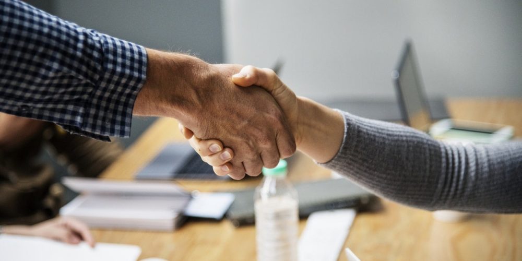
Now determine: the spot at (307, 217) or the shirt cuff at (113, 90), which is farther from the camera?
spot at (307, 217)
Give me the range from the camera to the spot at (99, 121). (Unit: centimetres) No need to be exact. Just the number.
98
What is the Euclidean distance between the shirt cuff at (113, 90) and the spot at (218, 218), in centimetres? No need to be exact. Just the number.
32
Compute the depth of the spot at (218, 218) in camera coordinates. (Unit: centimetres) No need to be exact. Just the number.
121
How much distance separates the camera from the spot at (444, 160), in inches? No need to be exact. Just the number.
43
